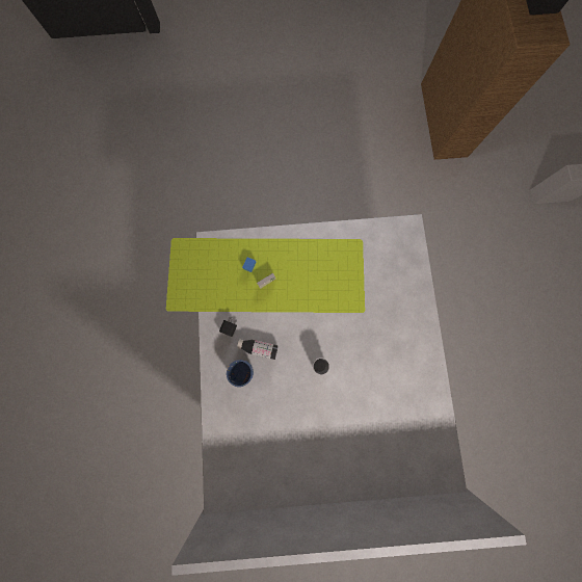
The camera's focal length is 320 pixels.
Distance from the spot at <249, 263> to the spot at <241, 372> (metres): 0.358
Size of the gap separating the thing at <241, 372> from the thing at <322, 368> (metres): 0.183
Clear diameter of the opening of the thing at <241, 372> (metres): 0.071
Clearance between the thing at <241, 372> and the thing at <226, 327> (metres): 0.080
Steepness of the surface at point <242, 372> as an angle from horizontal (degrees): 0
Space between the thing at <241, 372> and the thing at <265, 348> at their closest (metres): 0.023
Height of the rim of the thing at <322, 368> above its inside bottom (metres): 0.073
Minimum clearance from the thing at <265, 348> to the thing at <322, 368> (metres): 0.119
